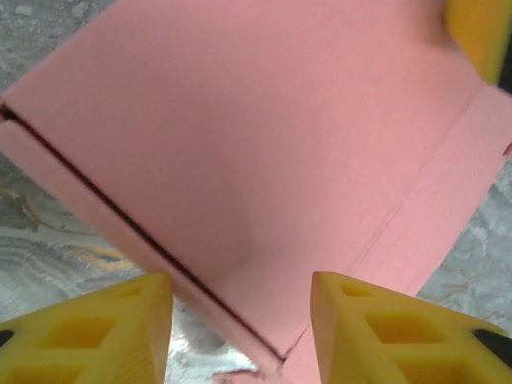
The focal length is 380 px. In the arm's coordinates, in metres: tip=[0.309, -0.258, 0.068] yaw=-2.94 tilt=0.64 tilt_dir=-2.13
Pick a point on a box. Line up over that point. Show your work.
Box: at (272, 116)
Where the gripper would land: (224, 282)
Gap right in the picture ≈ 0.014 m
Gap up in the picture ≈ 0.045 m
Picture right, in the arm's axes = (cos(yaw), sin(yaw)) = (cos(-2.94), sin(-2.94)) = (-0.980, -0.200)
Picture up, in the arm's axes = (-sin(yaw), cos(yaw)) = (0.200, -0.980)
Move = gap right × picture right + gap up × picture up = 0.014 × (-0.980, -0.200) + 0.045 × (0.200, -0.980) = (-0.005, -0.047) m
Target = tip + move = (0.309, -0.258) + (-0.005, -0.047) = (0.304, -0.305) m
Distance to move = √((-0.005)² + (-0.047)²) = 0.047 m
Lined up already (within 0.02 m)? 0.047 ≥ 0.02, so no
